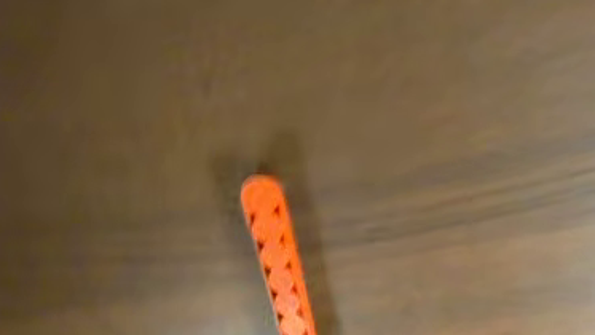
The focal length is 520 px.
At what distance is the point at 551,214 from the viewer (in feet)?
0.79

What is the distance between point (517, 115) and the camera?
0.769 ft

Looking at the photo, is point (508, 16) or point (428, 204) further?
point (428, 204)

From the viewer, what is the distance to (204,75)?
0.846ft

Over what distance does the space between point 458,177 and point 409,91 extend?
48 millimetres

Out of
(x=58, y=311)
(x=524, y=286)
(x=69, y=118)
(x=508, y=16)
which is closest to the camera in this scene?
(x=508, y=16)

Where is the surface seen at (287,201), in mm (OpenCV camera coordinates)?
(-4, 17, 262)

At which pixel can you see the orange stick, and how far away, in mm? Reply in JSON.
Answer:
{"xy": [281, 287], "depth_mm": 245}

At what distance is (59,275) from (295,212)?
134 mm

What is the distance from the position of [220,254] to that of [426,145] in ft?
0.39

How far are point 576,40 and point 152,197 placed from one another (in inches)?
8.57

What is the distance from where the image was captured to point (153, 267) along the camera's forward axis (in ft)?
0.92

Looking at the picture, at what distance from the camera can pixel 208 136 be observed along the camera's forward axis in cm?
26.3

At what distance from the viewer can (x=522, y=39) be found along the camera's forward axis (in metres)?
0.23

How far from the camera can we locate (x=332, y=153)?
25.4 centimetres

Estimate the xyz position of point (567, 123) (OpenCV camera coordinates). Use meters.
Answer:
(0.127, -0.021, 0.231)

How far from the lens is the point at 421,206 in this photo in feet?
0.82
